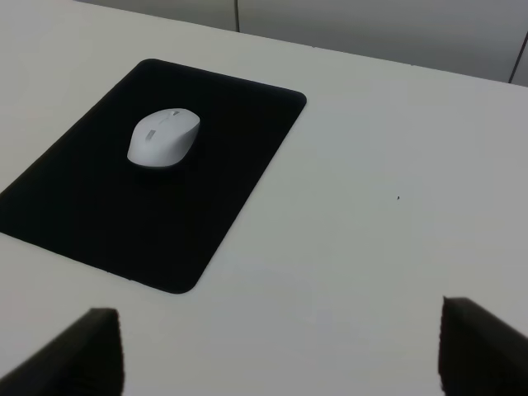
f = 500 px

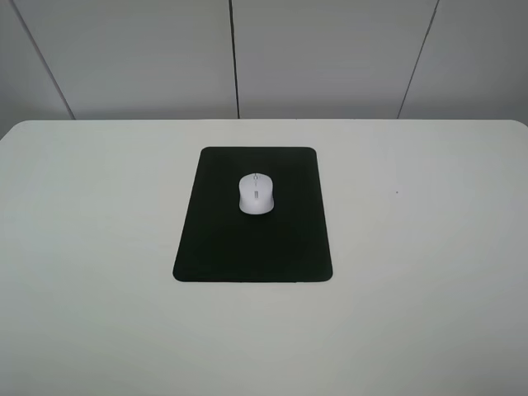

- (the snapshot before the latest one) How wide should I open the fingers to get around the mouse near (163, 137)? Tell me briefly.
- About 62mm.
